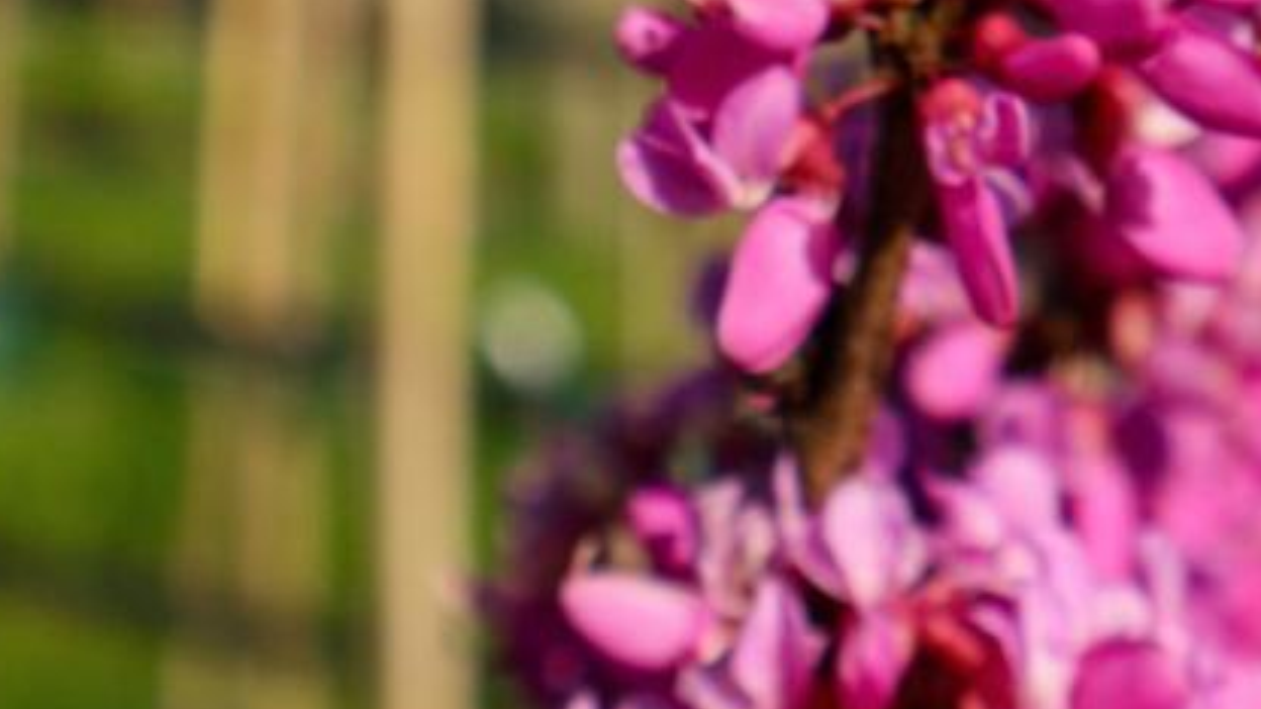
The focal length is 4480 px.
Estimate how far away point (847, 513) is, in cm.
30.1
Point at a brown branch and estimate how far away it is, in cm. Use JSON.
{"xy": [865, 310], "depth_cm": 29.9}
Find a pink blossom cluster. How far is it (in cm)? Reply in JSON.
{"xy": [1020, 10], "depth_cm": 29.3}
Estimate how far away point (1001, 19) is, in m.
0.289
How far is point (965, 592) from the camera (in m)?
0.305
